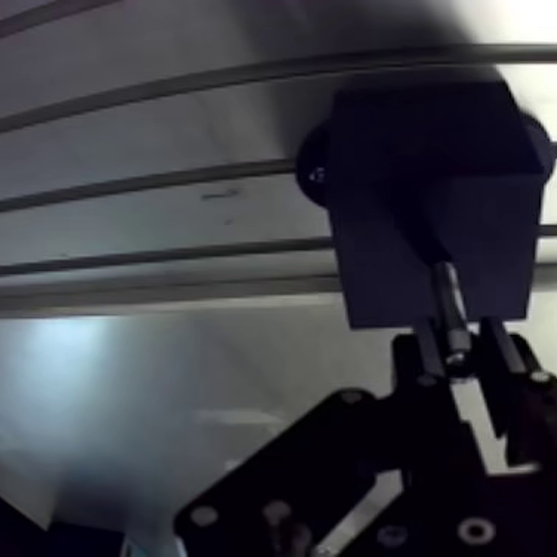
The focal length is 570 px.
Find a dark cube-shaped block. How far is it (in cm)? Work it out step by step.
Location: (428, 193)
Opposite edges: (327, 210), (541, 197)
Size in pixels = sqrt((541 - 327)**2 + (210 - 197)**2) = 214 px
True size ~ 7.4 cm
Distance = focal length * true size / size in pixels = 570 * 7.4 / 214 = 19.7 cm
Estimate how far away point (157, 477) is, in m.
0.505
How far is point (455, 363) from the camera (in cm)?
16.8
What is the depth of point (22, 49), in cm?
21.4
